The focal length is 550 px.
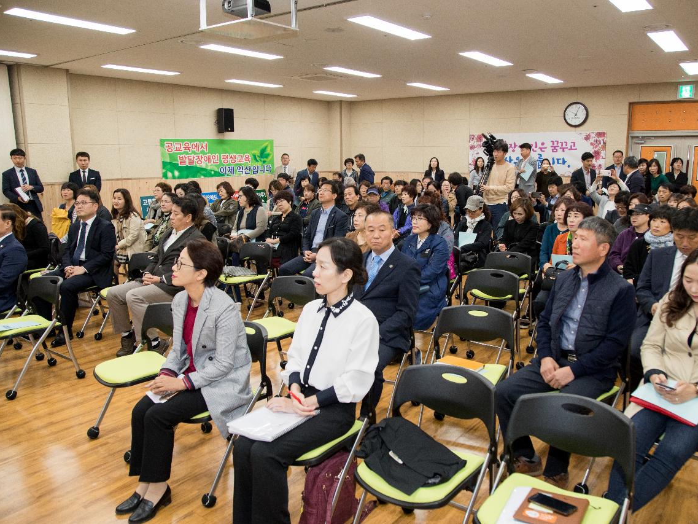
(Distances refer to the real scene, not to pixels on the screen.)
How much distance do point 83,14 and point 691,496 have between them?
7.07m

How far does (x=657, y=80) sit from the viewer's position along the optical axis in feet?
36.2

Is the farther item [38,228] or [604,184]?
[604,184]

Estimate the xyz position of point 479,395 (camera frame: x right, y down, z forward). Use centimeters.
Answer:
(59, 60, 245)

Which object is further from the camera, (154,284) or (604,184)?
(604,184)

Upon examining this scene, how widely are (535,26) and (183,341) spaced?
18.9 feet

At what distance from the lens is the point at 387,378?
4.47 m

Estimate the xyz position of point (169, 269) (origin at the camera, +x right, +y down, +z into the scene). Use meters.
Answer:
(-1.61, 0.07, 4.96)

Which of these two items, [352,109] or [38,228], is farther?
[352,109]

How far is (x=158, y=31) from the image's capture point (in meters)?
7.00

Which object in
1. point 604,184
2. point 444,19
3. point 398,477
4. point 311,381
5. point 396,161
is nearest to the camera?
point 398,477

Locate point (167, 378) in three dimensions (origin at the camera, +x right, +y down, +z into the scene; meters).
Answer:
(-0.94, 0.60, 2.88)

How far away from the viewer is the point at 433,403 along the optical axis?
8.60 ft

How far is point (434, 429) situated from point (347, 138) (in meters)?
13.8

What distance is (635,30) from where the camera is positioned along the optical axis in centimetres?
672

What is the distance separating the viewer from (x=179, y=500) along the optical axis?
2.97 metres

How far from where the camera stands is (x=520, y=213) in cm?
612

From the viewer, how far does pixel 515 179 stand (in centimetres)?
885

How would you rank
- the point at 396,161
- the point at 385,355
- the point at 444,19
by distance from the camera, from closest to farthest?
the point at 385,355, the point at 444,19, the point at 396,161

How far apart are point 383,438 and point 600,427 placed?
890 mm

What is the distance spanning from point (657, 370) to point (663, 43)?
6.62 m

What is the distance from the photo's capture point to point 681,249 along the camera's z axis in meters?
3.69

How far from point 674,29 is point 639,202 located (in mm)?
3007
